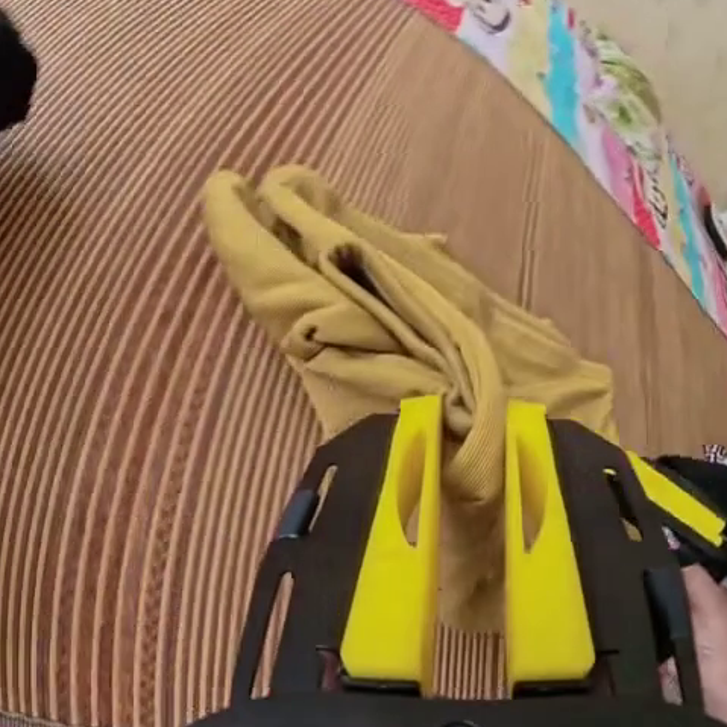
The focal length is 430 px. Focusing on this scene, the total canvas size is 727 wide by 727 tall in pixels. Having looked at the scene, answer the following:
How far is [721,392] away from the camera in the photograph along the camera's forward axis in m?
0.79

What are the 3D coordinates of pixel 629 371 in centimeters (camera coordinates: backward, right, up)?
(-55.5, 39.3, -0.4)

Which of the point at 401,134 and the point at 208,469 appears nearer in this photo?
the point at 208,469

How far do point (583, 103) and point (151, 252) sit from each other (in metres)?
0.90

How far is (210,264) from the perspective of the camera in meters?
0.29

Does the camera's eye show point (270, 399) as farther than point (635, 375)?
No

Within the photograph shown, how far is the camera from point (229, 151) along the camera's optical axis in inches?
12.67

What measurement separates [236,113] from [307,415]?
10.17 inches

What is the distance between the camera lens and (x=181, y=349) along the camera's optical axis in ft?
0.90

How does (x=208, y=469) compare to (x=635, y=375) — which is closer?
(x=208, y=469)

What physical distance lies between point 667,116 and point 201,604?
1678mm

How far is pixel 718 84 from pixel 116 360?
163.8cm

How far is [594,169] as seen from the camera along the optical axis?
687 mm

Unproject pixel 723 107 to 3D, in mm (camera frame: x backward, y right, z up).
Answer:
(-931, 1088, 908)

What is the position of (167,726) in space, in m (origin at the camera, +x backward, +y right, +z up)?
(-0.197, -0.140, -0.212)

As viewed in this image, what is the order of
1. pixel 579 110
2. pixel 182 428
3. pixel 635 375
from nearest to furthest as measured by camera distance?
pixel 182 428, pixel 635 375, pixel 579 110

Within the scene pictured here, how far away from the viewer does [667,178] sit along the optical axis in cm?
95.6

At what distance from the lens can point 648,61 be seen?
37.12 inches

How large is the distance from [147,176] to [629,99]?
113.4 cm

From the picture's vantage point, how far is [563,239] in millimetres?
541

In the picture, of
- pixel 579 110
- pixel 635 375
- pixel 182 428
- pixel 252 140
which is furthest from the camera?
pixel 579 110

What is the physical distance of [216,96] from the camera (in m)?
0.33

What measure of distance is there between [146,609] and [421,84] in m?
0.57
